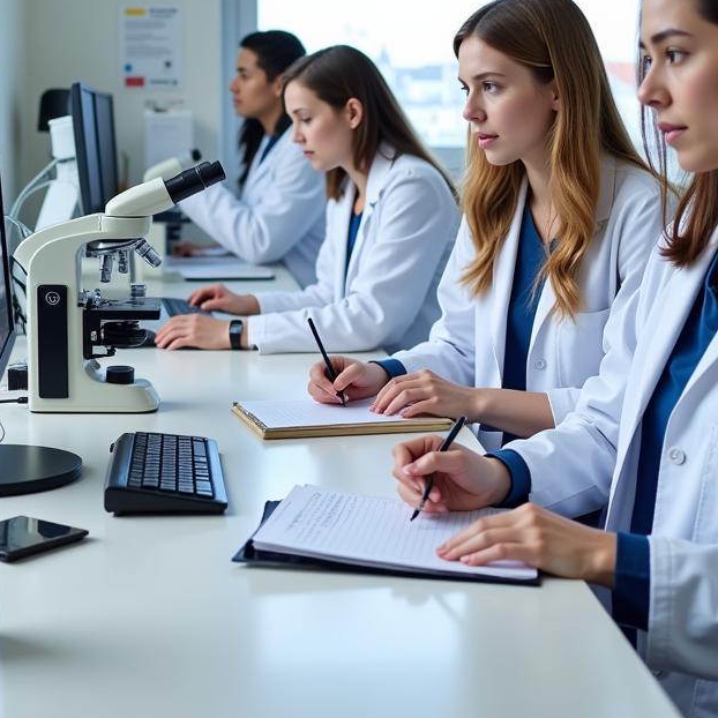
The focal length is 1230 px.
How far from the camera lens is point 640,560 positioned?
1007 mm

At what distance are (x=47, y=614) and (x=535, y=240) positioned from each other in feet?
3.96

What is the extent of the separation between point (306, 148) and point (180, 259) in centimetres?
113

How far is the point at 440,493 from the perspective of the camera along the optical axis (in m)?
1.22

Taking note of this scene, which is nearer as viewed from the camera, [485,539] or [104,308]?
[485,539]

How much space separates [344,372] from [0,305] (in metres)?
0.47

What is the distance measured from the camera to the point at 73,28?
4.31 m

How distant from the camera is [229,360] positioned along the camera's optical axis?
2.12 meters

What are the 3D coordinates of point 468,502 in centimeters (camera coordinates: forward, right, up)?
(123, 11, -14)

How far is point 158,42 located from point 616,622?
3.63m

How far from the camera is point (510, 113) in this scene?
6.17 ft

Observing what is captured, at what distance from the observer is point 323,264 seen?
2.97 metres

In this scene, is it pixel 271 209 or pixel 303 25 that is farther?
pixel 303 25

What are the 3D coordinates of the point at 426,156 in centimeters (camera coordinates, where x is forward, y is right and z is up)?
(267, 15, 44)

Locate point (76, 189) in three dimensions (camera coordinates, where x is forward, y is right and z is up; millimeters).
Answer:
(3014, -698, 418)

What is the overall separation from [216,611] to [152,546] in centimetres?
17

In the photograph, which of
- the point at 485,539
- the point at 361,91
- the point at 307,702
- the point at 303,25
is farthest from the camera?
the point at 303,25

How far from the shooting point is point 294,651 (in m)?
0.87

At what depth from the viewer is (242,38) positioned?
4.32 metres

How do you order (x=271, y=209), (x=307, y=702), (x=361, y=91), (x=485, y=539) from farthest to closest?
(x=271, y=209) → (x=361, y=91) → (x=485, y=539) → (x=307, y=702)

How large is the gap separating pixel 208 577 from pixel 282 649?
0.17 meters

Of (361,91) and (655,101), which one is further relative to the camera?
(361,91)

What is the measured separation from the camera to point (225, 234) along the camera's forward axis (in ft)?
12.0
